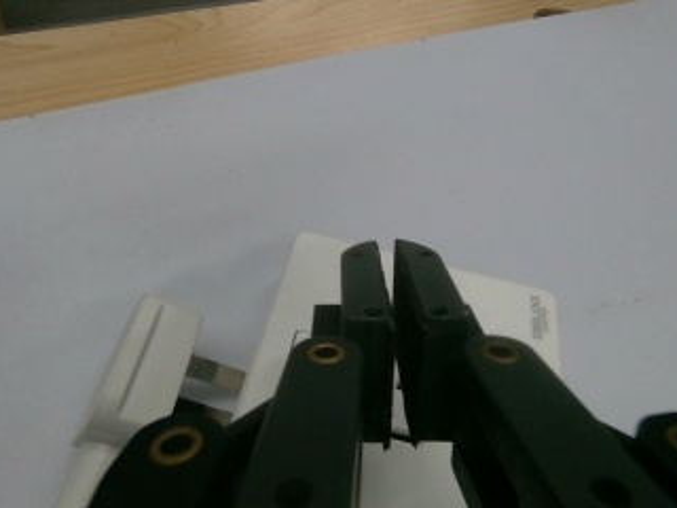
- Next, the distance between the white plug @ <144, 367> and pixel <62, 24>. Round it. Tell me briefly.
- The white plug @ <144, 367> and pixel <62, 24> are 149 cm apart.
- Tell me how far into the scene pixel <240, 250> sits, measured from the camera. Round it. Tell me briefly.
- The z-distance from the camera to pixel <240, 250> is 17 cm.
- Distance of pixel <314, 432> relative to pixel <223, 227>? Round it. Tell me briefly.
- The real-world distance between pixel <223, 227> and pixel <314, 432> is approximately 13 cm.
- Along the viewing direction, how far away is the white plug @ <144, 367>? Round it. Tell me briefly.
- The camera is separated from the white plug @ <144, 367> by 11 cm.
- Pixel <635, 125> to pixel <240, 250>, how far? Round it. Tell me briefly.
- The straight-line distance between pixel <635, 125> and pixel <240, 250> is 22 cm.
- Figure out whether pixel <667, 51> or pixel <62, 24> is nearer the camera. Tell me briefly.
- Pixel <62, 24> and pixel <667, 51> differ in depth, and the closer of them is pixel <667, 51>.
